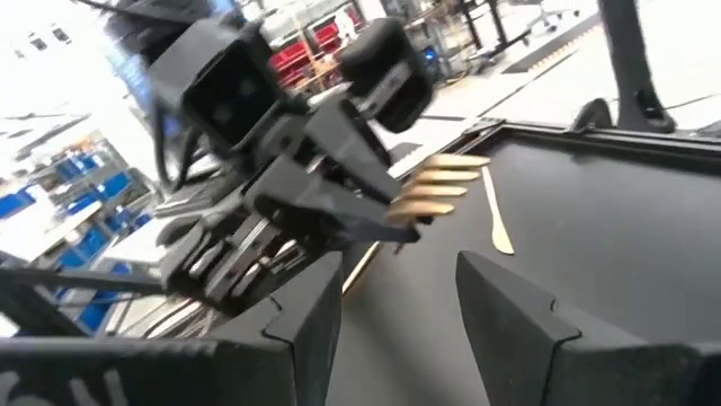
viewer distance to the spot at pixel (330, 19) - 357.5 cm.
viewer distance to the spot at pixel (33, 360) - 3.6 cm.
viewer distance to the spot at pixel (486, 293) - 8.3 cm.
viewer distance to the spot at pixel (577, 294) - 31.0 cm.
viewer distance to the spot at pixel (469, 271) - 9.3 cm.
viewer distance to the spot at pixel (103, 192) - 370.3 cm.
